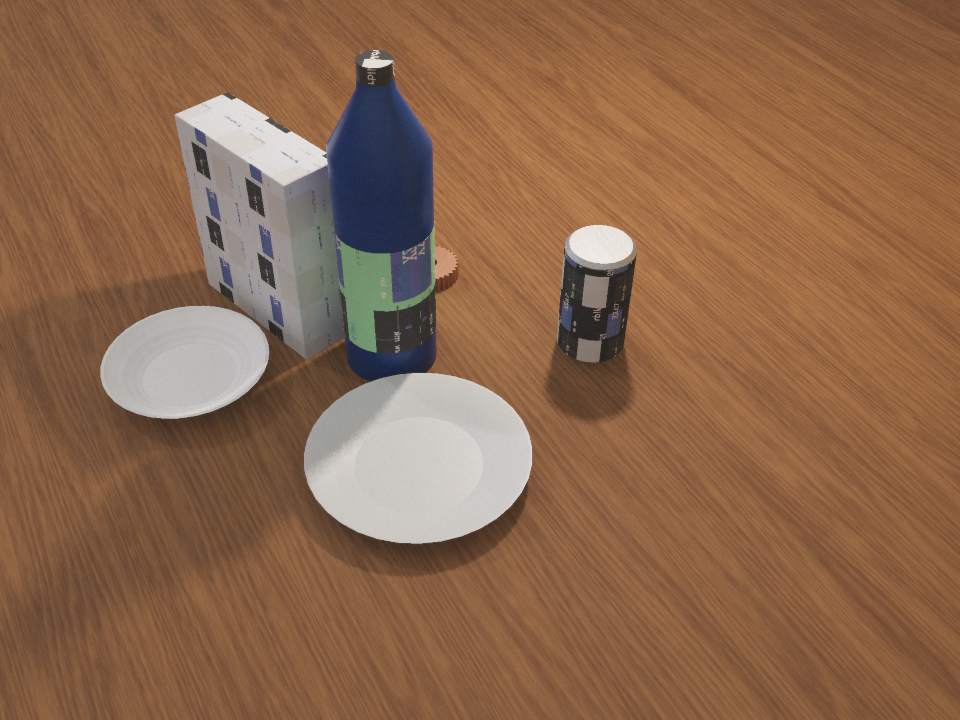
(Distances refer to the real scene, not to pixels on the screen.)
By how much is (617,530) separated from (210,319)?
0.450 meters

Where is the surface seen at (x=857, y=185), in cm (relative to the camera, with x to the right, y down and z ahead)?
(44.7, -20.7, 126.8)

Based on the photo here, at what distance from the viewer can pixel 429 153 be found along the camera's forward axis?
34.52 inches

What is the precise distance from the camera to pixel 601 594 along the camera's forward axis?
843 mm

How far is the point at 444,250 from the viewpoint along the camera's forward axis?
1137 mm

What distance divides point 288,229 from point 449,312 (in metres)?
0.219

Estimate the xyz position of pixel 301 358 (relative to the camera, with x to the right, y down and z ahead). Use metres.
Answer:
(-0.173, -0.001, 1.037)

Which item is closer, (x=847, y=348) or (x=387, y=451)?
(x=387, y=451)

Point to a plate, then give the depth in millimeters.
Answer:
(418, 458), 940 millimeters

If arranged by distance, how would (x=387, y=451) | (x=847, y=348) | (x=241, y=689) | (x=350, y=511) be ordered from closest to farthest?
(x=241, y=689), (x=350, y=511), (x=387, y=451), (x=847, y=348)

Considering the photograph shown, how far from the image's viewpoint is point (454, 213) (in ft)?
3.991

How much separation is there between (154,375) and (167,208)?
281mm

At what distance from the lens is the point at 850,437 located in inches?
38.20

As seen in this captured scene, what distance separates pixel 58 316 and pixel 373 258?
0.375 meters

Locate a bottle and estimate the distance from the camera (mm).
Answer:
(383,226), 887 mm

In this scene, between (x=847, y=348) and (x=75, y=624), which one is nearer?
(x=75, y=624)

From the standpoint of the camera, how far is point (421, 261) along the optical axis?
3.057ft

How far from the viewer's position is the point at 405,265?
3.023ft

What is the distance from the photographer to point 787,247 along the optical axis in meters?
1.178
